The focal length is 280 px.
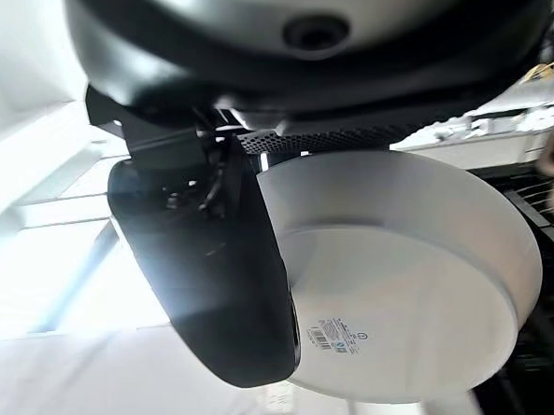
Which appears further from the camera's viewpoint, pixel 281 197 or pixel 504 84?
pixel 281 197

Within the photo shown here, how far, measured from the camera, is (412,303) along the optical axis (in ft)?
0.410

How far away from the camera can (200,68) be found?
0.156 feet

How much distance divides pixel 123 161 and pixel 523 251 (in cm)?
15.9

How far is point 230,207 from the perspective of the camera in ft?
0.203

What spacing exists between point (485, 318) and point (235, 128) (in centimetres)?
13.4

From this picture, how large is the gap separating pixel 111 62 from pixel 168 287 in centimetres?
4.6

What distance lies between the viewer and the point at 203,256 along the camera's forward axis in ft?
0.207

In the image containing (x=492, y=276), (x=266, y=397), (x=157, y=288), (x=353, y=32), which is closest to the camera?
(x=353, y=32)

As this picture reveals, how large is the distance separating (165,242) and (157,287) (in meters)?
0.014

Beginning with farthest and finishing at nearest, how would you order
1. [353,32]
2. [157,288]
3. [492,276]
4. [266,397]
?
[266,397], [492,276], [157,288], [353,32]

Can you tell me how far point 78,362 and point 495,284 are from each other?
3.595ft

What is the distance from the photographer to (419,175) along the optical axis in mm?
112

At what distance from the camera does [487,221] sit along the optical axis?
4.51 inches

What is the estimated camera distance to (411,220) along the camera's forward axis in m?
0.106

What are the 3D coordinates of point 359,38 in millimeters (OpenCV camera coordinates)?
(13, -26, 45)

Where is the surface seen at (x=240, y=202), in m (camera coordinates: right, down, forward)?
(-0.008, -0.001, 0.064)

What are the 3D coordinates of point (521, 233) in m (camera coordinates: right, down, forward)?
(0.111, 0.012, 0.124)

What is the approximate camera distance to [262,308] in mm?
74

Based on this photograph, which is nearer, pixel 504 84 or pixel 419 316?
pixel 504 84

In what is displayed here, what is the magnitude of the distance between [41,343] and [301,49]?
4.116ft

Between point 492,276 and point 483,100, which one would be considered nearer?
point 483,100

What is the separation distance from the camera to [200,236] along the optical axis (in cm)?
6.1
